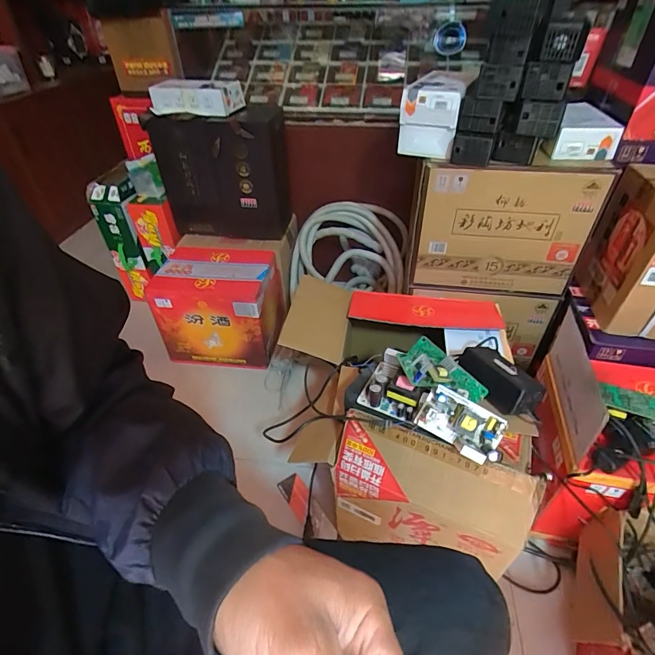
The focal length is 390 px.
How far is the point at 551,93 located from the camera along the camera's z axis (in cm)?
72.7

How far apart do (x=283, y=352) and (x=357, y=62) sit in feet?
2.80

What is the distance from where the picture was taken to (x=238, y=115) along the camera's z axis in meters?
1.03

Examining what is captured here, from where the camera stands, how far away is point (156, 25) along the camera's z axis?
3.483 feet

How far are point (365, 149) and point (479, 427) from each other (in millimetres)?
920

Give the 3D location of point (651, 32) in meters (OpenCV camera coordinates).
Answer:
(0.650, -0.593, 0.791)

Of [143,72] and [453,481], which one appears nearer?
[453,481]

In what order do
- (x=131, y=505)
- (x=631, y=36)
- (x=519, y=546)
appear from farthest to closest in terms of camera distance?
(x=631, y=36), (x=519, y=546), (x=131, y=505)

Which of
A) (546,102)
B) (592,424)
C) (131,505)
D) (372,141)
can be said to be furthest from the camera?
(372,141)

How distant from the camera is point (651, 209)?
2.404ft

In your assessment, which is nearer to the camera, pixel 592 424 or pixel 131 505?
pixel 131 505

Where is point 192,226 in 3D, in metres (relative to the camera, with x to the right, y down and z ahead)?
(-0.431, -0.322, 1.258)

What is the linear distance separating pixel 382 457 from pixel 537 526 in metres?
0.44

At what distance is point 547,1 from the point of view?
881mm

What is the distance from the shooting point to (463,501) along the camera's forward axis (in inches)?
23.67

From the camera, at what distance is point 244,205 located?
1.18 metres

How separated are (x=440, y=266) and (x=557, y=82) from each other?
0.42 metres

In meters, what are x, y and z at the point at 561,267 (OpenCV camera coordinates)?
(0.551, -0.141, 0.926)

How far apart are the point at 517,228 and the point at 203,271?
2.705 feet

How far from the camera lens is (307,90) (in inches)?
46.21

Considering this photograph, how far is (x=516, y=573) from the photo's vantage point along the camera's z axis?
80.2cm

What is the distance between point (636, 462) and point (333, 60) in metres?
1.22

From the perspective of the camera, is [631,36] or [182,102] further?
[182,102]
